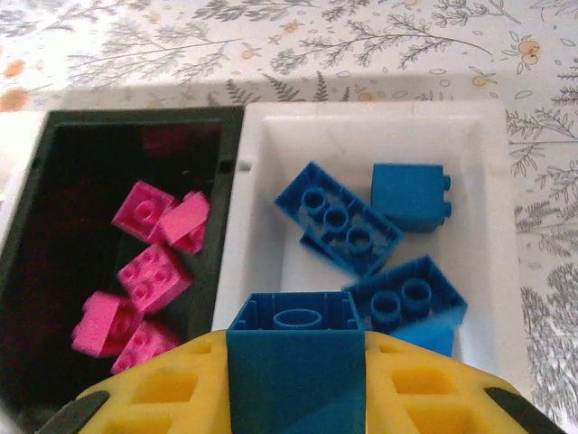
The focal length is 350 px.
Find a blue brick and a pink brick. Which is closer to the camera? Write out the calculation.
Blue brick: at (346, 231), depth ≈ 18.3 cm
Pink brick: at (153, 278), depth ≈ 21.6 cm
Comparison: 18.3 < 21.6
Answer: blue brick
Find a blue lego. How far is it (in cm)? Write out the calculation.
Location: (295, 344)
Edge pixels: (228, 363), (364, 363)
Apparent size = 364 - 228 = 136 px
True size ≈ 2.9 cm
Depth = focal length * true size / apparent size = 350 * 2.9 / 136 = 7.5 cm
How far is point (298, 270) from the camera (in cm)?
22.3
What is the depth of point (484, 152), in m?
0.15
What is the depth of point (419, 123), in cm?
16.4
